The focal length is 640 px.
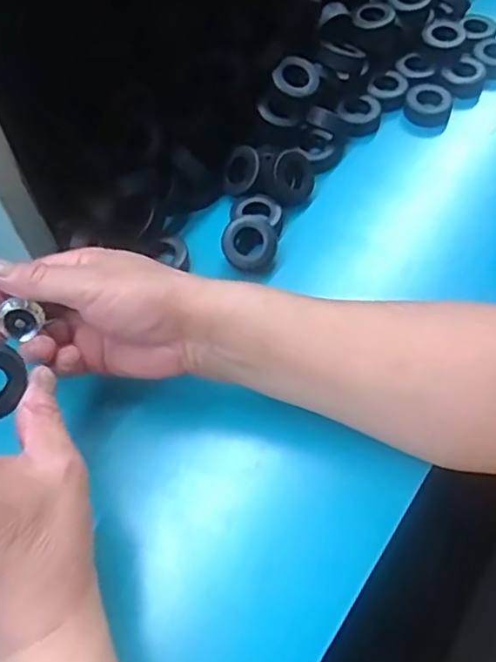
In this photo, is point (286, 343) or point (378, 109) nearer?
point (286, 343)

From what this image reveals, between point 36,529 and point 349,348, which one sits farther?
point 349,348

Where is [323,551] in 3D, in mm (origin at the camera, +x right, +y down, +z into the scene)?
(40, 119, 359)

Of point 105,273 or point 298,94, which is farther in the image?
point 298,94

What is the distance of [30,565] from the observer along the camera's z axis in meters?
0.266

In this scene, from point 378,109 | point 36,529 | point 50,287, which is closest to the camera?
point 36,529

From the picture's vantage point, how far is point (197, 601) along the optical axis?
13.49 inches

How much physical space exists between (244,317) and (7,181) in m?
0.166

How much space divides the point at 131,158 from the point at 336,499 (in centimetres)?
26.8

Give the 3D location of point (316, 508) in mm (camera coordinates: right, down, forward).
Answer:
(37, 98, 366)

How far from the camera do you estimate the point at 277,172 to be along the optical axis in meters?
0.459

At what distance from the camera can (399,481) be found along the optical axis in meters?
0.364

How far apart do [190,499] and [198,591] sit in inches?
1.86

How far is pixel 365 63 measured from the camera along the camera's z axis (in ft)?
1.708

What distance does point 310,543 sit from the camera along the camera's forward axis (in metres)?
0.360

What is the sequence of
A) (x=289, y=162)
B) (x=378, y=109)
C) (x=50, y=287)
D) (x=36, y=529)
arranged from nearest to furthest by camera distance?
(x=36, y=529)
(x=50, y=287)
(x=289, y=162)
(x=378, y=109)

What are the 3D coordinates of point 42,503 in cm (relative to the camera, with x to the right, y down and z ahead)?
(-8.7, 7.2, 27.2)

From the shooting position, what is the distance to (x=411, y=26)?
541 mm

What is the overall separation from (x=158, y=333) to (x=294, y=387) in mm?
79

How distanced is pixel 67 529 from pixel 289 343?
142mm

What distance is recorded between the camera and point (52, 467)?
287 mm

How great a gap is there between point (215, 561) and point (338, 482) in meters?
0.081

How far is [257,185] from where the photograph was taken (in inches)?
18.36
